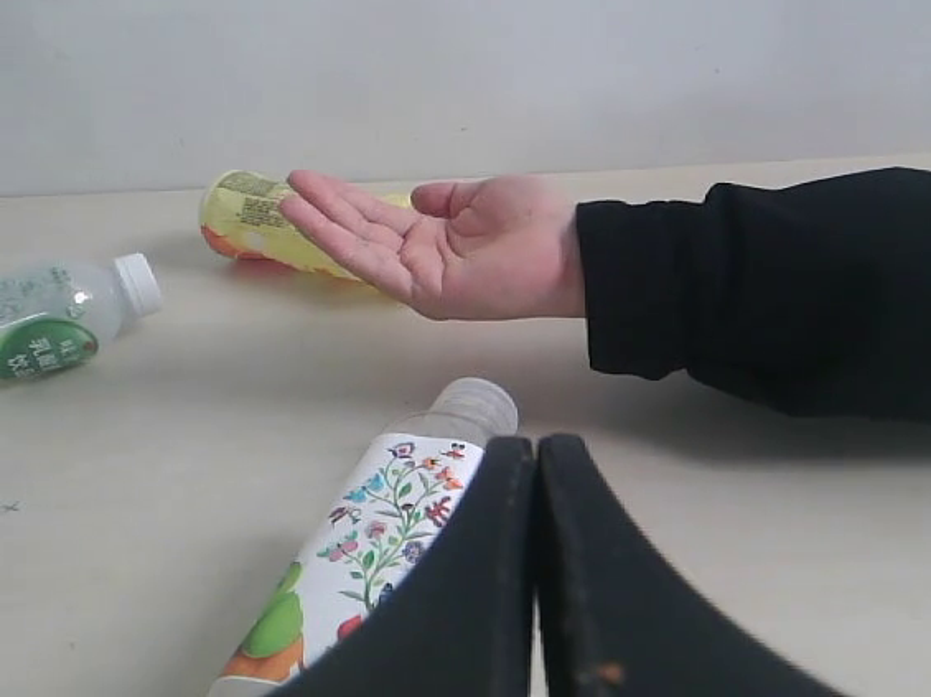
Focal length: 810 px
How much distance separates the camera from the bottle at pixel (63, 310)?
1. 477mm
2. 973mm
1.

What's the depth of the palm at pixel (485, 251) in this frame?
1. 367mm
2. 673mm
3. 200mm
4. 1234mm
1.

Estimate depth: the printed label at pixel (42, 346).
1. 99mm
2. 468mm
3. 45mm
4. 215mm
2.

